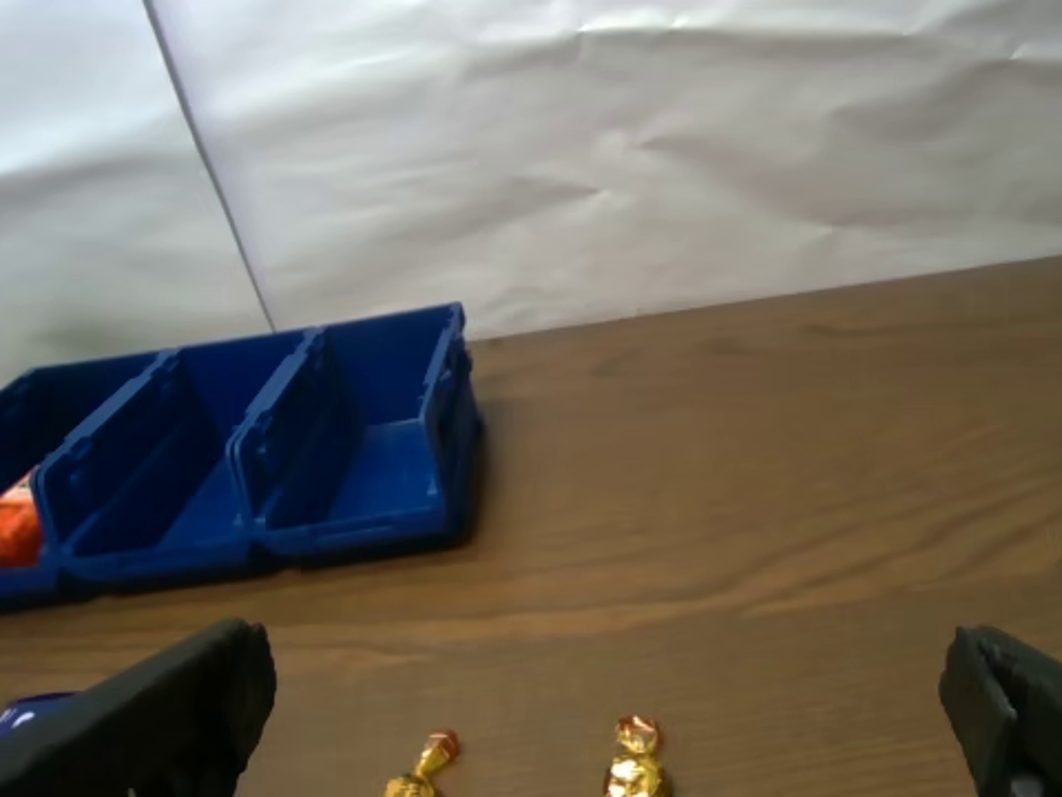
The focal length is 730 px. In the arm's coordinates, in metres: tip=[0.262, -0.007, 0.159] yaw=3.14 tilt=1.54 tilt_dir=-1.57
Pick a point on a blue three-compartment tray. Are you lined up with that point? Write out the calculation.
Blue three-compartment tray: at (257, 452)
Going straight down, the gripper lands: below the picture
Offset right in the picture ≈ -0.202 m
Offset up in the picture ≈ 0.231 m
Picture right, in the arm's axes = (cos(yaw), sin(yaw)) = (cos(3.14), sin(3.14)) = (-1.000, 0.002)
Picture up, in the arm's axes = (-sin(yaw), cos(yaw)) = (-0.002, -1.000)
Move = offset right * picture right + offset up * picture up = -0.202 * (-1.000, 0.002) + 0.231 * (-0.002, -1.000) = (0.202, -0.231) m
New position = tip + move = (0.262, -0.007) + (0.202, -0.231) = (0.464, -0.238) m
Distance to move = sqrt(0.202^2 + (-0.231)^2) = 0.307 m
Lined up (within 0.02 m)? 0.307 >= 0.02, so no
